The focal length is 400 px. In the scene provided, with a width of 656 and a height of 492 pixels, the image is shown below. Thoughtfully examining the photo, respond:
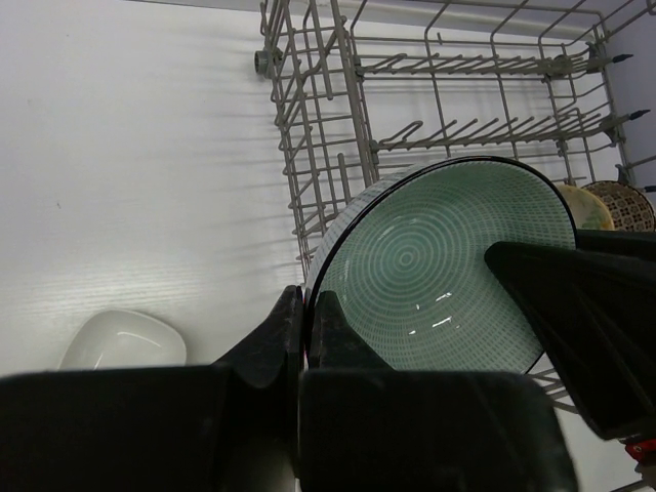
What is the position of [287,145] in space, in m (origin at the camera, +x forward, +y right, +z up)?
(0.479, -0.052, 0.127)

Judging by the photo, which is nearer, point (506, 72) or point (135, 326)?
point (135, 326)

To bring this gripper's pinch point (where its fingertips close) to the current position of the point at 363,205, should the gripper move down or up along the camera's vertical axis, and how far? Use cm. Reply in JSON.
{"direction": "up", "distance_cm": 3.1}

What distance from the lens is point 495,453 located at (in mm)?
30

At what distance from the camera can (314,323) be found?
10.9 centimetres

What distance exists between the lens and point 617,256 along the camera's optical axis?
137 mm

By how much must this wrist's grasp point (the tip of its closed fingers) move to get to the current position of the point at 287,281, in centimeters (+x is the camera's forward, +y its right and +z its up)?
(32.1, -4.5, -1.8)

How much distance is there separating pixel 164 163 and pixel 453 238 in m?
0.374

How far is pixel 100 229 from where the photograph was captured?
421 millimetres

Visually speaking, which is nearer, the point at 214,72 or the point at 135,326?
the point at 135,326

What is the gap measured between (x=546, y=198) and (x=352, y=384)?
142 millimetres

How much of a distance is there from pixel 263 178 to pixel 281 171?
0.024m

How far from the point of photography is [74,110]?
0.430m

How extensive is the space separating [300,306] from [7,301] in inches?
16.03

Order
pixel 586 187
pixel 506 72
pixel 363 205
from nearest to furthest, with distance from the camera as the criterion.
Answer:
pixel 363 205 < pixel 586 187 < pixel 506 72

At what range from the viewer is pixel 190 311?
435mm

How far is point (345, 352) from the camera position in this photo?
0.086 metres

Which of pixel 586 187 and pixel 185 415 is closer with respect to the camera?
pixel 185 415

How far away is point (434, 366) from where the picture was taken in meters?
0.183

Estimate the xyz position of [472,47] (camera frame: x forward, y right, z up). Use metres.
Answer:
(0.567, 0.201, 0.291)

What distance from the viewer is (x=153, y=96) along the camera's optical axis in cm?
45.6

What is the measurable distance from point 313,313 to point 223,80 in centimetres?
44.5

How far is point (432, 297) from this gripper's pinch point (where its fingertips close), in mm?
67

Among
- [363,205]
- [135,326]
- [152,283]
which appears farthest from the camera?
[152,283]

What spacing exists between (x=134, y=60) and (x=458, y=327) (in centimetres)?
46.6

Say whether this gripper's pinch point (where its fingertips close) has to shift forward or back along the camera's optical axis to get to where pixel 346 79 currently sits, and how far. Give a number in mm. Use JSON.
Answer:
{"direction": "forward", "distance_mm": 112}

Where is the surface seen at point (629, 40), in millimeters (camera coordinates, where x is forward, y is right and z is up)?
(541, 407, 287)
